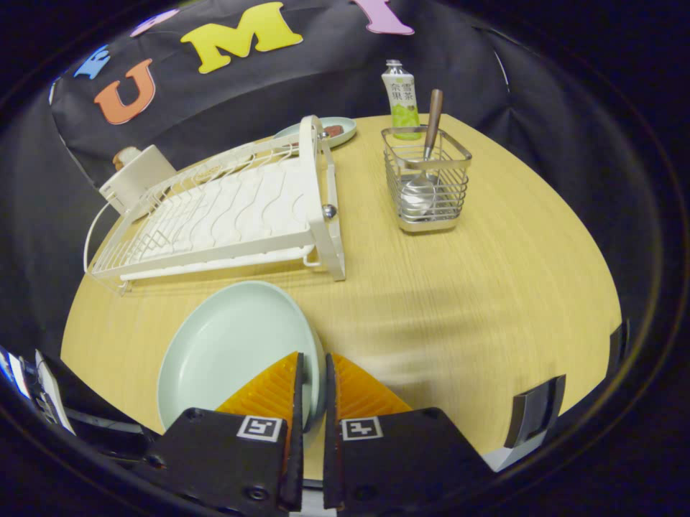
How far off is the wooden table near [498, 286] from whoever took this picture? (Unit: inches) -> 7.7 in
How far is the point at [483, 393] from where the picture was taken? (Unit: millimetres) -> 133 mm
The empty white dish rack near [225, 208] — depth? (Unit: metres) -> 0.347 m
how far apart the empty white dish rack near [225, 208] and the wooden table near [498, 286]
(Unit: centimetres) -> 41.0 cm
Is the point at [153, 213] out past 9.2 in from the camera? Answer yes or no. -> yes
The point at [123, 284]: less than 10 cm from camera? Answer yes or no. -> no
